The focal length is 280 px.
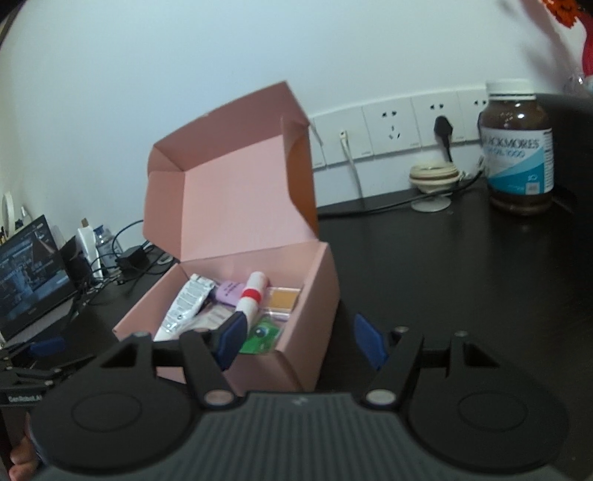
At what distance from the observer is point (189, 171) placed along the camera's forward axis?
0.30m

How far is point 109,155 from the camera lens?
55.7cm

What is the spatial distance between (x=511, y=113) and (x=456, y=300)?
0.22 m

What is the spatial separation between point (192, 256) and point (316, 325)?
168 mm

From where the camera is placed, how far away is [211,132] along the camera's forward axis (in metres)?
0.25

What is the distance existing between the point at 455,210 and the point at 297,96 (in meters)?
0.32

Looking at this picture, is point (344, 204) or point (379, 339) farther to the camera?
point (344, 204)

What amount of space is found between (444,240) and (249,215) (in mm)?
210

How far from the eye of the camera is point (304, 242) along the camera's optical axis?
23.0cm

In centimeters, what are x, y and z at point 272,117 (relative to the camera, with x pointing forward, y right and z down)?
(23.3, -2.4, -12.6)

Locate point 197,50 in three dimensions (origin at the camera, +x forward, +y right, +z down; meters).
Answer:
(0.400, -0.195, -0.395)

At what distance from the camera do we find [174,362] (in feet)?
0.29

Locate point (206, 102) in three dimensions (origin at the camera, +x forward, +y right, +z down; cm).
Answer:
(45.3, -17.6, -29.1)

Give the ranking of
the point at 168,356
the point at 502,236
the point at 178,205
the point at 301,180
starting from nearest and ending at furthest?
1. the point at 168,356
2. the point at 301,180
3. the point at 502,236
4. the point at 178,205

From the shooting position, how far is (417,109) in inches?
14.91

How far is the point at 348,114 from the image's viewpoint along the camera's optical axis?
41.2 centimetres

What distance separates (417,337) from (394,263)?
0.19 m

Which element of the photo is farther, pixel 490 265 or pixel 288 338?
pixel 490 265

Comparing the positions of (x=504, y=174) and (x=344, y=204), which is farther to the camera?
(x=344, y=204)

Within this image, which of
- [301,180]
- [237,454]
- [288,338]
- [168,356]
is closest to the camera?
[237,454]

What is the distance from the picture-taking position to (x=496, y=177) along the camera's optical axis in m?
0.26

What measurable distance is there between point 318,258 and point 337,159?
1.009 ft

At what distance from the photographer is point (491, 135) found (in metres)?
0.24
